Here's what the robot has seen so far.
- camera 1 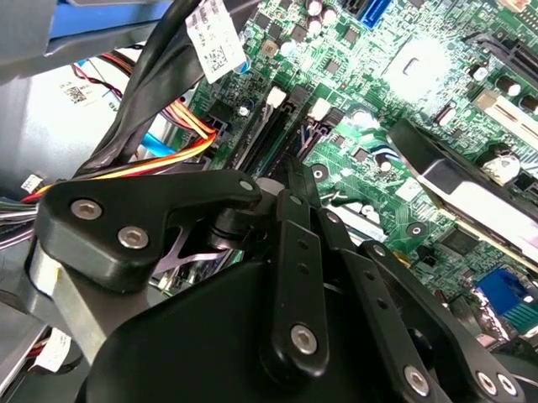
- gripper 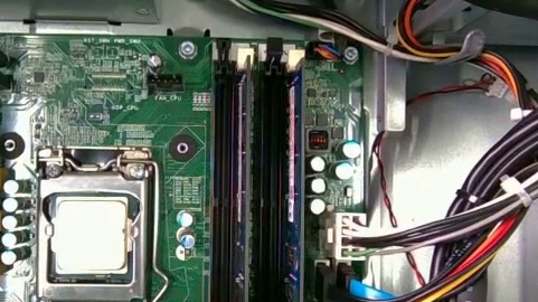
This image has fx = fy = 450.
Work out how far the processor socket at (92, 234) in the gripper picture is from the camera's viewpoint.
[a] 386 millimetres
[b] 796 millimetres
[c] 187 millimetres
[c] 187 millimetres
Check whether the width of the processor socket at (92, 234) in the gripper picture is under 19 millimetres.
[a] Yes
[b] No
[b] No
